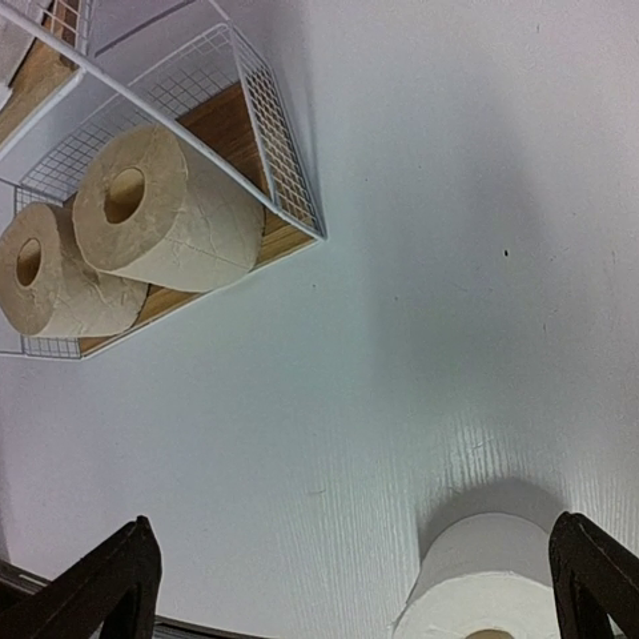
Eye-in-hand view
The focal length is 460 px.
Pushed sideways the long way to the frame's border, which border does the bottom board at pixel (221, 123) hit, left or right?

right

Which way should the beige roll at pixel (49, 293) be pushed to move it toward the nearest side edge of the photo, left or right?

left

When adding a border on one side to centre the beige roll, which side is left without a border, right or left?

right

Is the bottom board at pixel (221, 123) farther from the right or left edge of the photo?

right

